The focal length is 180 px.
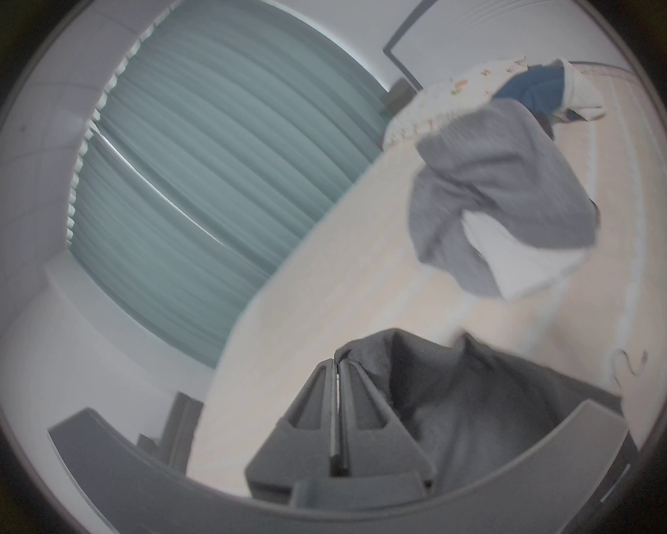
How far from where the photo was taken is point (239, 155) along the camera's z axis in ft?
3.392

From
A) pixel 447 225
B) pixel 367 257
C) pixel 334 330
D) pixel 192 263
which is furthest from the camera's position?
pixel 192 263

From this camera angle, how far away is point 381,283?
29.5cm

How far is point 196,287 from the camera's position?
54.99 inches

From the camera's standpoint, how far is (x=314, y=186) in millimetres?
1219

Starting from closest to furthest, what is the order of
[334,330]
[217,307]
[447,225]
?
[447,225] < [334,330] < [217,307]

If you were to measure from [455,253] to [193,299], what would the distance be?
6.434ft

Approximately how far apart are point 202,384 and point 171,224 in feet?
6.155

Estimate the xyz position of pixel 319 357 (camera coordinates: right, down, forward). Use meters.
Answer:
(-0.025, 0.161, 0.300)

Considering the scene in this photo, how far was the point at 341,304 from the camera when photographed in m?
0.351

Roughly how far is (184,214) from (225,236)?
385 mm

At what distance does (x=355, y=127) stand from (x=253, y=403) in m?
1.559

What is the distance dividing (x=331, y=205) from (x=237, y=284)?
1.027 m

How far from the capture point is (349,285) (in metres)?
0.369

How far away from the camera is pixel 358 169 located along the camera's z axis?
1212 millimetres

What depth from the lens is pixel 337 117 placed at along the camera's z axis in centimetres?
103.2

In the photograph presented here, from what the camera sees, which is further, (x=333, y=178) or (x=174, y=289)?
(x=174, y=289)

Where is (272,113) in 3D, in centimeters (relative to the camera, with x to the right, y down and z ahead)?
(-40.6, -103.6, 94.8)

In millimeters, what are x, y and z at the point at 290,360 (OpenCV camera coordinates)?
(-92, 203, 360)

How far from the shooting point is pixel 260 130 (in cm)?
98.6

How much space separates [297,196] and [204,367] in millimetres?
2345

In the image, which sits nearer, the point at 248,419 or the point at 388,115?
the point at 248,419

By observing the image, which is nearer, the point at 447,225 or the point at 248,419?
the point at 447,225
